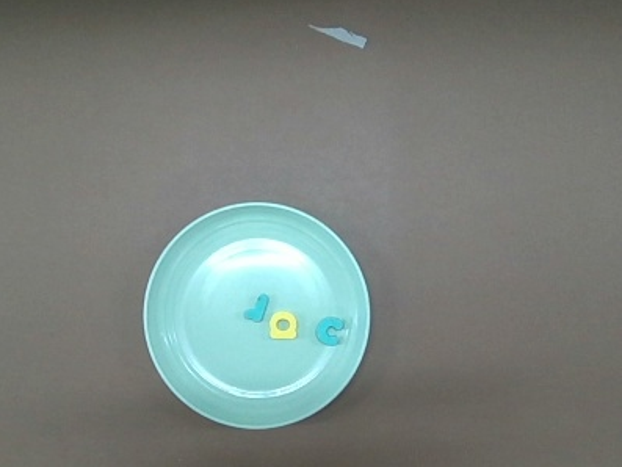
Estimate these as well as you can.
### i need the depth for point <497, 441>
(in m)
0.543 m

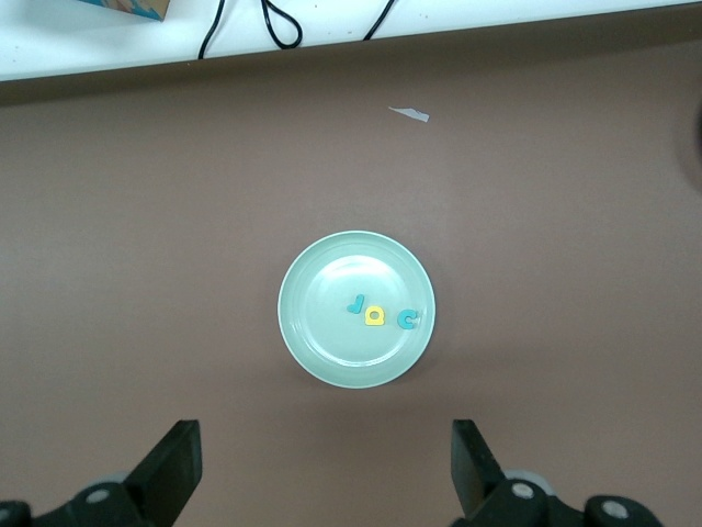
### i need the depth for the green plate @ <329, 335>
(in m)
0.550 m

